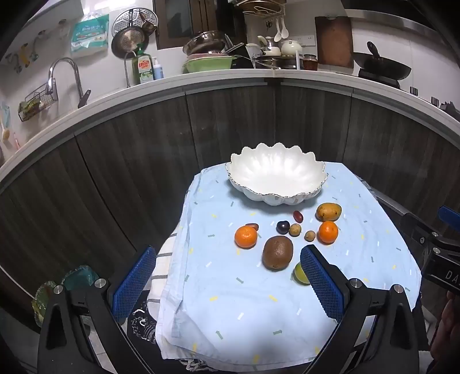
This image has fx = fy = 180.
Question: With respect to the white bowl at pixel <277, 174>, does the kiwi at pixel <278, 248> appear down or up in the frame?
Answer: down

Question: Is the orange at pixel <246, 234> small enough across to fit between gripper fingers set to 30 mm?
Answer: no

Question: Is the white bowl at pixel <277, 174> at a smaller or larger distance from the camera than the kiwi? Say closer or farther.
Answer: farther

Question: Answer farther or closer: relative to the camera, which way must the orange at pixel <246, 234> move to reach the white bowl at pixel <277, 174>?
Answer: farther

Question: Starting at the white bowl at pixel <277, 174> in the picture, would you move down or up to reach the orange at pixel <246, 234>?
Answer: down

